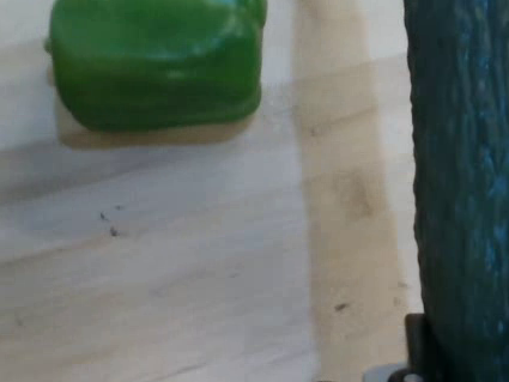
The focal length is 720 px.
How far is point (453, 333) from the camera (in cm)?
16.0
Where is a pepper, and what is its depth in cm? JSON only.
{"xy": [156, 32], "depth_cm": 26.1}
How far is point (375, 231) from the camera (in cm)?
31.6
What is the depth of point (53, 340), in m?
0.288
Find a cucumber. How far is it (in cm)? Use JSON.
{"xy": [484, 170], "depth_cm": 15.9}
